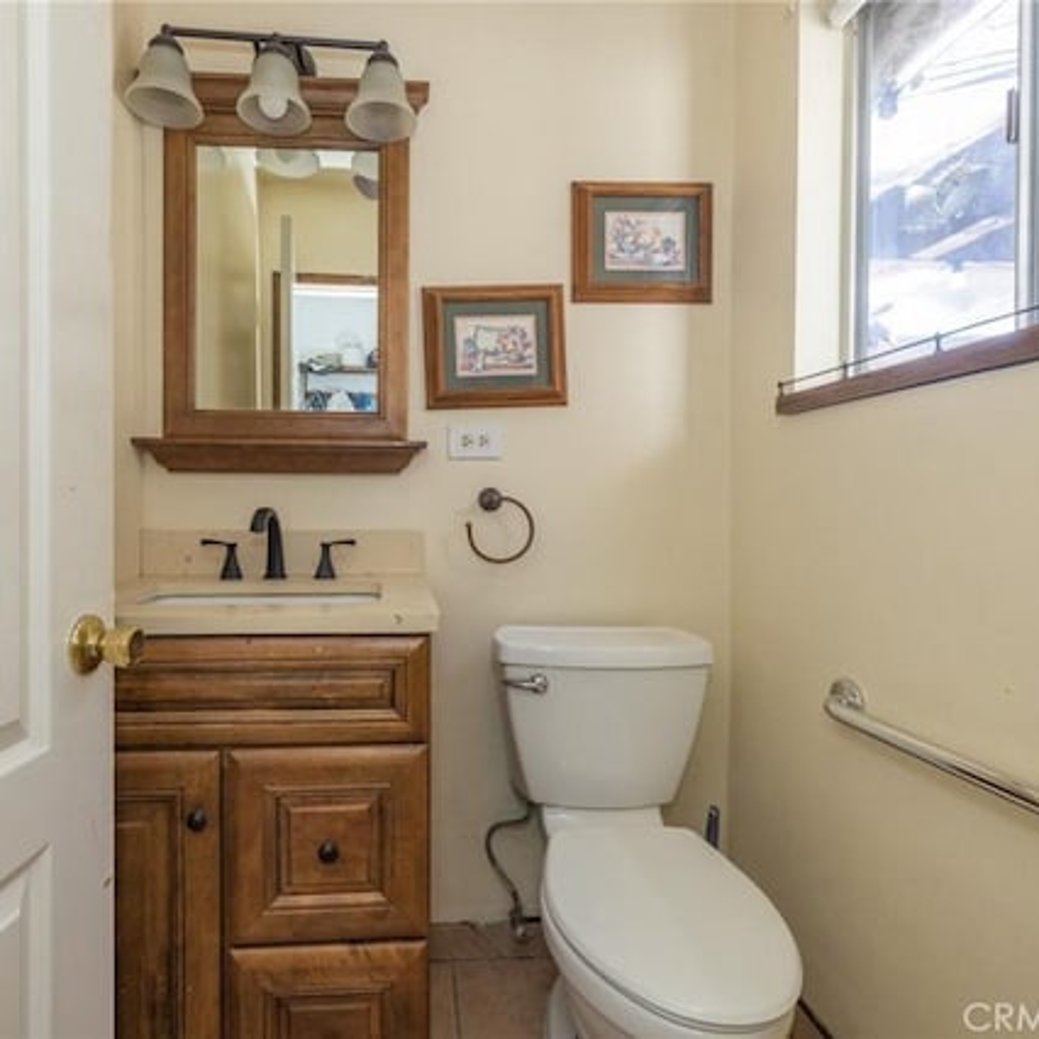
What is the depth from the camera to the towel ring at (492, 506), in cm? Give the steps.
Edge pixels: (498, 488), (498, 565)
Real size across the line of sight ≈ 18.3 cm
Apparent size = 565 - 488 = 77 px
Focal length ≈ 620 px
Distance from the camera = focal length * real size / apparent size = 620 * 18.3 / 77 = 147.4 cm
